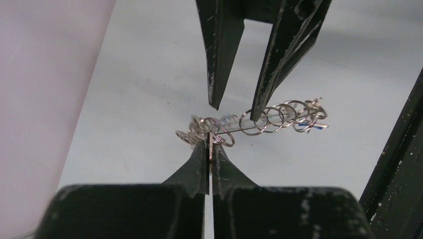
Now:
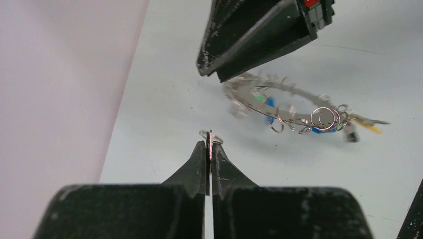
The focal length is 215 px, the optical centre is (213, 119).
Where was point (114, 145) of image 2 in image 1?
[79, 137]
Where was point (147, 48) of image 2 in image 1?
[119, 35]
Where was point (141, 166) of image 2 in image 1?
[111, 160]
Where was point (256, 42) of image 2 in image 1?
moved
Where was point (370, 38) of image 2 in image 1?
[339, 51]
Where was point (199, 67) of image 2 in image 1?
[206, 86]
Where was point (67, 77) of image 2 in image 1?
[24, 62]
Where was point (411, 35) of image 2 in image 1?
[370, 53]
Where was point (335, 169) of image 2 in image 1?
[302, 166]
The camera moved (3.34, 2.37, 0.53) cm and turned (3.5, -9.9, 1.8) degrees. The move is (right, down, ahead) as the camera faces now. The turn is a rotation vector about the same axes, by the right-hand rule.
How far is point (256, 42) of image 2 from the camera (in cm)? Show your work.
Same point in image 1: it moved, so can't triangulate
Estimated depth ≈ 15.5 cm
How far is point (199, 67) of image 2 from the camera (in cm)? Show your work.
Same point in image 1: (206, 86)
Lens distortion: small
Without the rotation = (206, 86) rotated by (-3.5, 9.9, -1.8) degrees = (242, 99)
Shift in x = 242 − 199 = 43 px
Pixels from centre = 242 − 213 = 29 px
Depth = (focal length × move right − pixels from centre × move ahead) ÷ shift = (215 × 3.34 − 29 × 0.53) ÷ 43 = (718.1 − 15.37) ÷ 43 = 702.73 ÷ 43 = 16.3 cm
